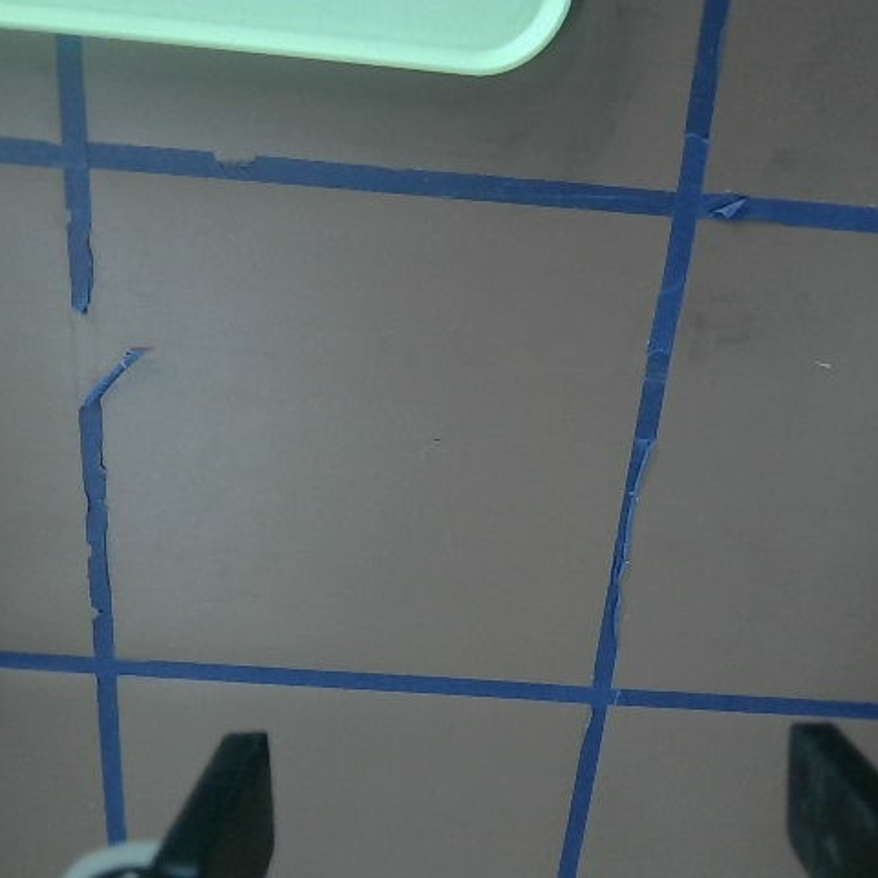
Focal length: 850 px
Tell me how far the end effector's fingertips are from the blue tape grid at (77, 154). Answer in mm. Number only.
291
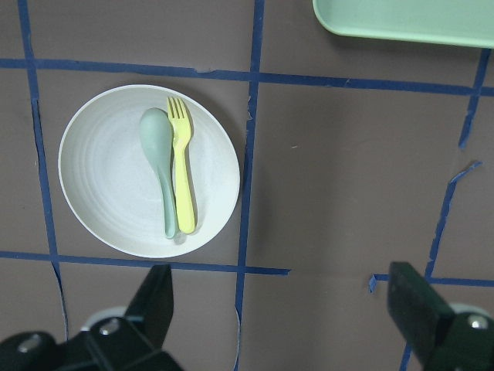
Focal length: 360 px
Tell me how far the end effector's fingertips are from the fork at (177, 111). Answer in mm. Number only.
270
